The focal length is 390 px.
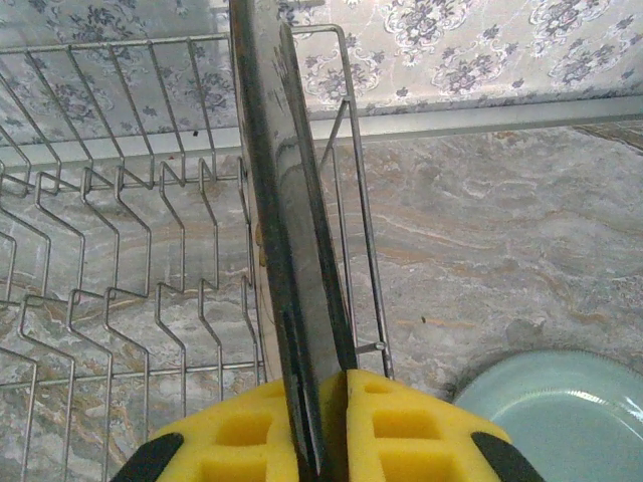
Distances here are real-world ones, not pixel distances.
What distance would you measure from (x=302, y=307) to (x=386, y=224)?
0.277 meters

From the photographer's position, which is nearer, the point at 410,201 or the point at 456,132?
the point at 410,201

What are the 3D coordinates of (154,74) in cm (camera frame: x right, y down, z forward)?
(-13.4, -13.2, 30.8)

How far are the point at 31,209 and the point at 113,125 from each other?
10.1 centimetres

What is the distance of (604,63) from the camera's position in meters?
0.368

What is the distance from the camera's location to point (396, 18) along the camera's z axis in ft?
0.944

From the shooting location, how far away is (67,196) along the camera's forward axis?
1.106 ft

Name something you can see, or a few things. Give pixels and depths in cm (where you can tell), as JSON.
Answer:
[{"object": "dish rack", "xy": [121, 261], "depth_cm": 32.2}, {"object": "square plate", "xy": [291, 231]}, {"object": "pale blue plate", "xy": [563, 412], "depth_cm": 29.4}]

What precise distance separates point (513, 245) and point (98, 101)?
1.236 feet

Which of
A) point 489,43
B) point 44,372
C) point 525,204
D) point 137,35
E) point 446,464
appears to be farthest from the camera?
point 525,204

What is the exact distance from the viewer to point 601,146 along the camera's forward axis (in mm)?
379

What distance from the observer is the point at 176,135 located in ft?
1.092

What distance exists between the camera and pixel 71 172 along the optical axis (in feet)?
1.127

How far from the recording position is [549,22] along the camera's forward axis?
0.310 meters

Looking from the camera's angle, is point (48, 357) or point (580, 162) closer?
point (48, 357)

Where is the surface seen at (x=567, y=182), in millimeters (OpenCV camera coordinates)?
(229, -56, 365)

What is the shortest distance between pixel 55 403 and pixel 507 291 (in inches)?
14.36

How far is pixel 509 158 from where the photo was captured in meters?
0.370
